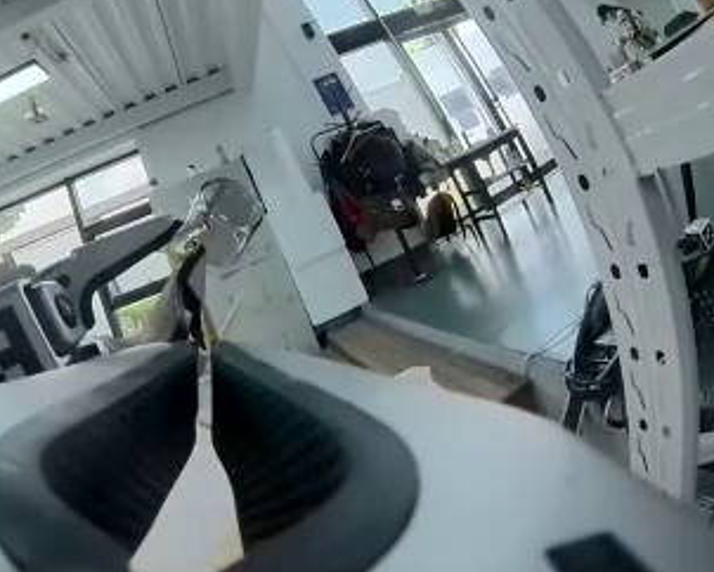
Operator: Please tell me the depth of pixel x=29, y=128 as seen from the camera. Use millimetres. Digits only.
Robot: 2064
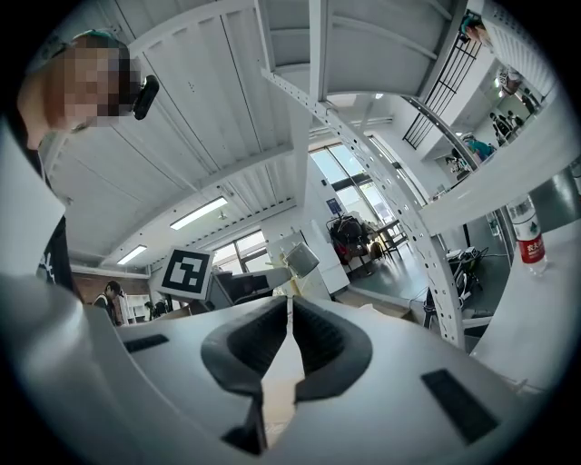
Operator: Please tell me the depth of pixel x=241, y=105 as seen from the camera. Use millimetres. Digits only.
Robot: 1252
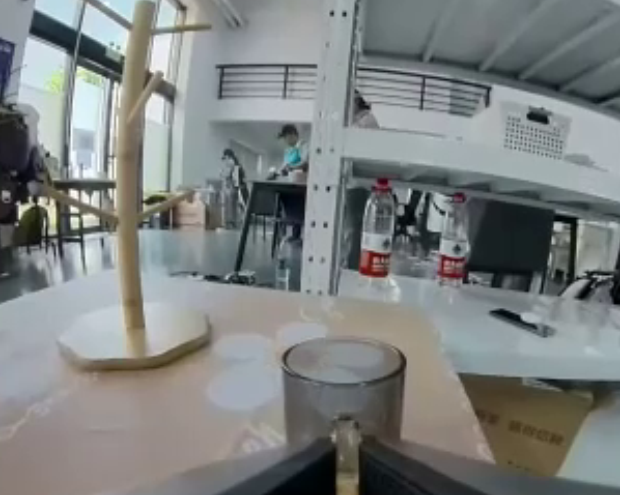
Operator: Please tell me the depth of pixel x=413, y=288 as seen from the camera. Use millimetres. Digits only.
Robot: 960
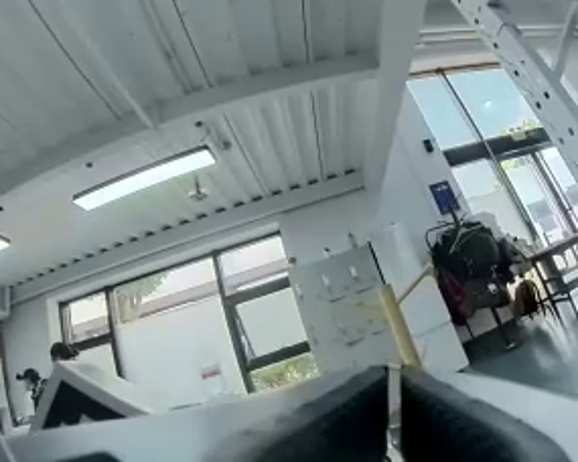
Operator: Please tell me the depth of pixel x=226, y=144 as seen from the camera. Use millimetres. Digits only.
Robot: 2842
